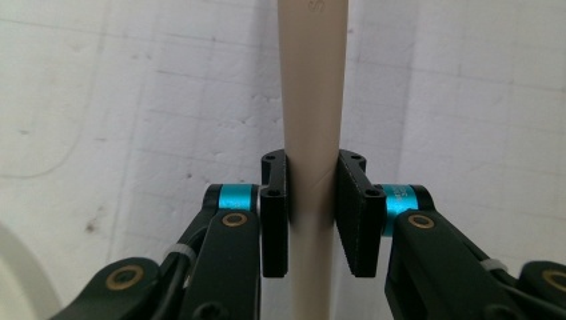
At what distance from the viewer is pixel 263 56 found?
0.14 meters

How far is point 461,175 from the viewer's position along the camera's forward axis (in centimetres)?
13.4

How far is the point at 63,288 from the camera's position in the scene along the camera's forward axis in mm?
135

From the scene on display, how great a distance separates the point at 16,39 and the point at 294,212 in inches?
6.56

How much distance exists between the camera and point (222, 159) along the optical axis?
138 mm

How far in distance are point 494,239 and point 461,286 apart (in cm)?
10.9

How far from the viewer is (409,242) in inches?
2.37

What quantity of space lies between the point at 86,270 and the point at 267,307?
87 mm

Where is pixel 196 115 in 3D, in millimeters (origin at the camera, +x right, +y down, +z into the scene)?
(-42, -22, 140)

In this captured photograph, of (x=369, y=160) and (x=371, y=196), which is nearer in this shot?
(x=371, y=196)

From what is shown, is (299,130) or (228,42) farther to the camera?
(228,42)

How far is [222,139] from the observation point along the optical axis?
0.454 ft

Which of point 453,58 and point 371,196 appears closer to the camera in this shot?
point 371,196

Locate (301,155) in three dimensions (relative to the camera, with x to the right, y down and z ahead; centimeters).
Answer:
(0.5, -0.1, 8.7)

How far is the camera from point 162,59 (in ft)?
0.47

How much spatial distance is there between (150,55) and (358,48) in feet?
0.34

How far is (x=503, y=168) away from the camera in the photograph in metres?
0.13

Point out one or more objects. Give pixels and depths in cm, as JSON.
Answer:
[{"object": "handle", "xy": [314, 100], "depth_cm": 8.0}]
